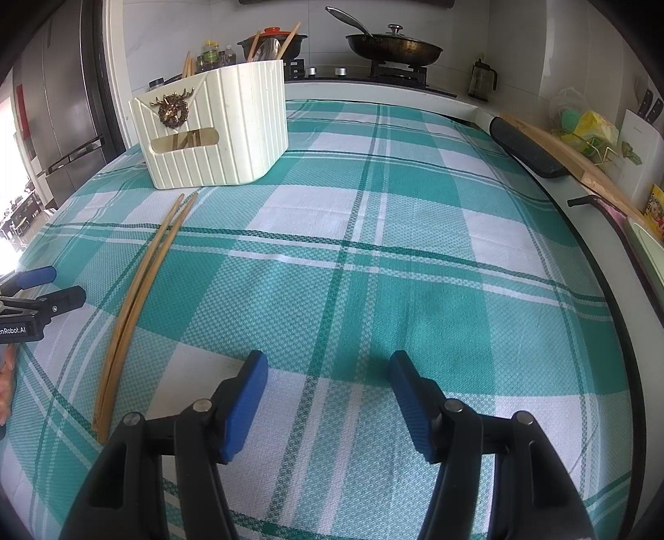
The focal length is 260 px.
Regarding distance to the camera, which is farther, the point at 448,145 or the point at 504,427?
the point at 448,145

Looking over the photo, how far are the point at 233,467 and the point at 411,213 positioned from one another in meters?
0.217

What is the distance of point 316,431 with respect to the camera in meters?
0.097

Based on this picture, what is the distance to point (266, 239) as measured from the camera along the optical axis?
18.3cm

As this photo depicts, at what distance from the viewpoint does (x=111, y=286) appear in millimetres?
150

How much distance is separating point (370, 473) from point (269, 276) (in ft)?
0.407

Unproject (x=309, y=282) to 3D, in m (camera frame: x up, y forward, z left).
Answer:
(-0.008, 0.155, 0.014)

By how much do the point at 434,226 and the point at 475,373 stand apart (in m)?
0.123

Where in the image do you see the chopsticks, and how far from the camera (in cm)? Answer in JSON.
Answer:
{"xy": [142, 291], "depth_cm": 14.3}

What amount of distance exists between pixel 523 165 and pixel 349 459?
465 millimetres

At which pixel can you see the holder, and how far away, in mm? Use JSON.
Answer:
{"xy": [215, 128], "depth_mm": 193}

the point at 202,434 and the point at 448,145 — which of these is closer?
the point at 202,434

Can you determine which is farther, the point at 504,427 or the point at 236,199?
the point at 236,199

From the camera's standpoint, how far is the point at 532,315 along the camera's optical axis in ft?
0.444

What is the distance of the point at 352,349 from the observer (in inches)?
4.92

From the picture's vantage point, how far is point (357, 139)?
338 mm

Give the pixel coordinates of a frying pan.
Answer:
[394, 46]

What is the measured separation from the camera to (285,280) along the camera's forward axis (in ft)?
0.514

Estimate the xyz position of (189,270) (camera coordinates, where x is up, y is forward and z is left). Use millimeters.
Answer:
(1, 162, 101)

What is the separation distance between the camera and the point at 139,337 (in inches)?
4.85
